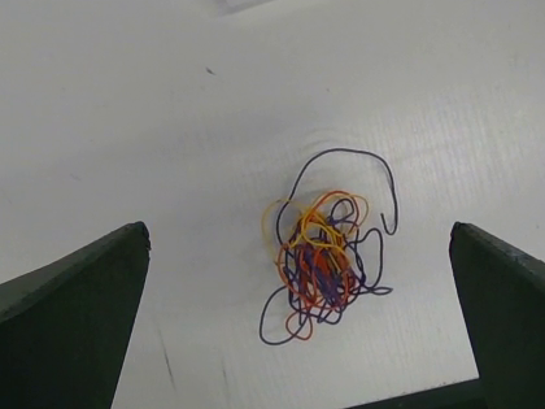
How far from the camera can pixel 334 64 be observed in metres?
0.369

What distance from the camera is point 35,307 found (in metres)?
0.091

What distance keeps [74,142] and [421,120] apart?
262mm

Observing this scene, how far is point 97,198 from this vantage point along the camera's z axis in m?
0.395

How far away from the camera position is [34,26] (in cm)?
38.9

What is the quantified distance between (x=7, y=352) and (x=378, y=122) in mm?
322

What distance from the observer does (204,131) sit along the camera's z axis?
0.383 metres

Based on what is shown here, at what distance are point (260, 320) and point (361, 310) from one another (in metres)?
0.077

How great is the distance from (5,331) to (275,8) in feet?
1.098

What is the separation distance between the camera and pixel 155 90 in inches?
15.10

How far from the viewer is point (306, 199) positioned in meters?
0.380

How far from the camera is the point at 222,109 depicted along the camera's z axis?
1.246 ft

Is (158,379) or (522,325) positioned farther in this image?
(158,379)

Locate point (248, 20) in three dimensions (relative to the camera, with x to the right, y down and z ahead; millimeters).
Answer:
(-19, -136, 374)

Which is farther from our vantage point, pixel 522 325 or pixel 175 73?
pixel 175 73

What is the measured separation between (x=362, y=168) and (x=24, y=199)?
261 mm

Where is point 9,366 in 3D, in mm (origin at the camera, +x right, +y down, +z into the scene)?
(-42, 26, 83)

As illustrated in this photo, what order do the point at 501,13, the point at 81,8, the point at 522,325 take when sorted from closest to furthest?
1. the point at 522,325
2. the point at 501,13
3. the point at 81,8

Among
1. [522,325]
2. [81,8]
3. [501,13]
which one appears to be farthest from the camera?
[81,8]

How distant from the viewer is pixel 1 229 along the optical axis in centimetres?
40.6

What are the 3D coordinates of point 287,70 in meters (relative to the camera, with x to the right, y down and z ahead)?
(0.010, -0.098, 0.373)

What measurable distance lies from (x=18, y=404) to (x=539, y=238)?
14.52 inches

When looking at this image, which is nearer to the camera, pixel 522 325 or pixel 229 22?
pixel 522 325
